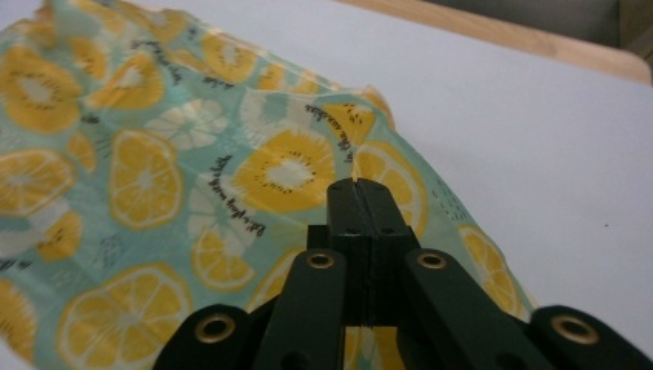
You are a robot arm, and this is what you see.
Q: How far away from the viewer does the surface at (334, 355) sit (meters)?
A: Somewhere near 0.047 meters.
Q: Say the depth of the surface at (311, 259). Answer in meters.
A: About 0.073 meters from the camera.
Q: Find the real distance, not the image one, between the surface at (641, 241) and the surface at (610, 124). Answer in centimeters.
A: Around 10.7 centimeters.
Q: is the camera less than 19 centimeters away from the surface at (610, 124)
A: no
